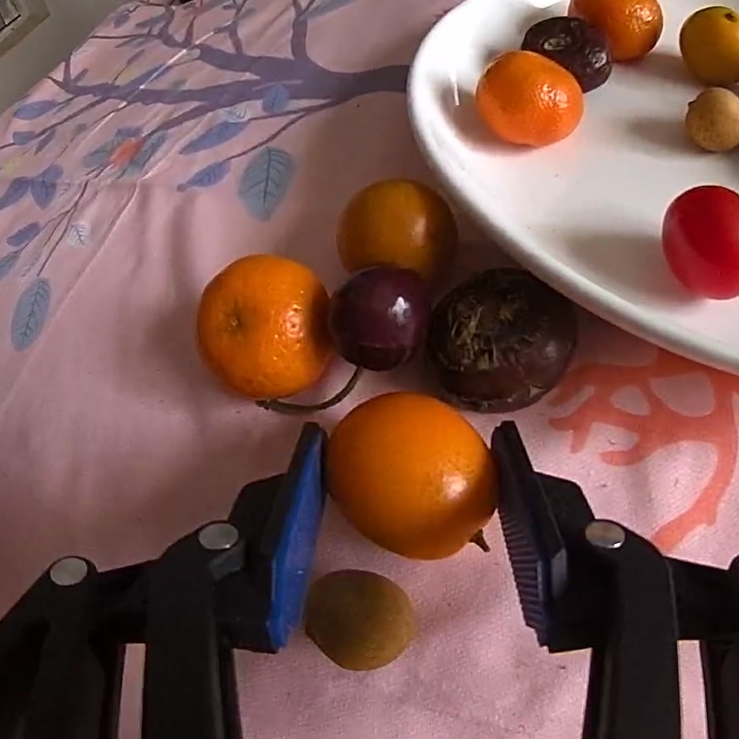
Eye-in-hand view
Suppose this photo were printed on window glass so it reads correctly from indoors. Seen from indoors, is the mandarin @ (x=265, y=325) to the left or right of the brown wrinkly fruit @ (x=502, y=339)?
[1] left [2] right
1

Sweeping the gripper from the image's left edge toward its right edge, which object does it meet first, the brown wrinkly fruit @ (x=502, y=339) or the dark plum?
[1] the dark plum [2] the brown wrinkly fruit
1

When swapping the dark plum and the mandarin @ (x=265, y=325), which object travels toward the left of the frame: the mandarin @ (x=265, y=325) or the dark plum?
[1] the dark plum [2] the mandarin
1

